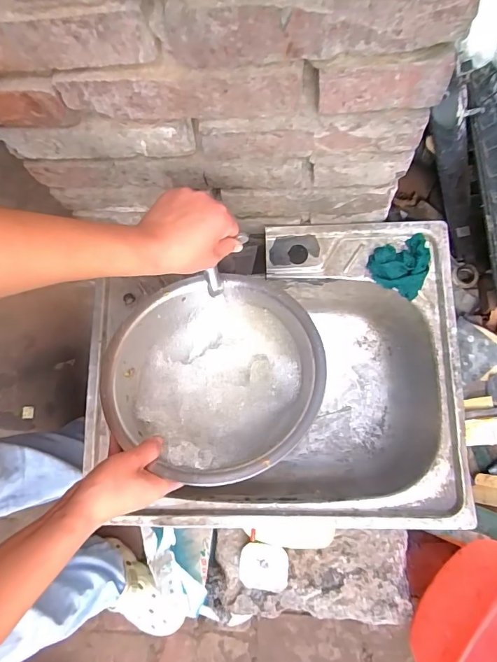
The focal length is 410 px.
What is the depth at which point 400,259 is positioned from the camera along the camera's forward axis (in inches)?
23.63

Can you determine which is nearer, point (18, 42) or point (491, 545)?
point (18, 42)

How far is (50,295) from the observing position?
1.141 meters

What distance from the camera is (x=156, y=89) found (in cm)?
40.0

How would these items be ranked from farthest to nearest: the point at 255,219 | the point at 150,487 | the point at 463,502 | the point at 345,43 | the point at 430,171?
the point at 430,171 > the point at 255,219 > the point at 463,502 > the point at 150,487 > the point at 345,43

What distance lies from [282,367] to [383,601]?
56.5 cm

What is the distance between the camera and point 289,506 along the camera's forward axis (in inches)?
22.13

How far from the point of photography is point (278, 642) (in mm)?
932

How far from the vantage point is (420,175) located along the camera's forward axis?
1.093 metres

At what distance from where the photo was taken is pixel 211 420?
53.5cm

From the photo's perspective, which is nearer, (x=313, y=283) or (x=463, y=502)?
(x=463, y=502)

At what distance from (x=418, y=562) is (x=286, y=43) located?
1.029 metres

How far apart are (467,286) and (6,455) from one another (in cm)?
105.8

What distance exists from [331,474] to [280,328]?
286mm

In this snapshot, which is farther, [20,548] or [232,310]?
[232,310]

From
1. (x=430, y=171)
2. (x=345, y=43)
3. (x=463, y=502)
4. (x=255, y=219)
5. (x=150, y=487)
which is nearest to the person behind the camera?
(x=345, y=43)

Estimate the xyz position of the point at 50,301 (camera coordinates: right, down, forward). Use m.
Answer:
(-0.546, -0.082, 1.140)

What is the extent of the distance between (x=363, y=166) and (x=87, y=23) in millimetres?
315

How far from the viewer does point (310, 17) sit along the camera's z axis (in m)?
0.317

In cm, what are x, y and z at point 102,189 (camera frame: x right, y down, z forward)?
(-21.0, -20.4, 59.5)

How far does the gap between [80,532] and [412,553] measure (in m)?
0.854

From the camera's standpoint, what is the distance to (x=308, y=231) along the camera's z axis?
63.1cm

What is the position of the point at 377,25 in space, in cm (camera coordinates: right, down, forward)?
(10.0, -23.6, 31.9)
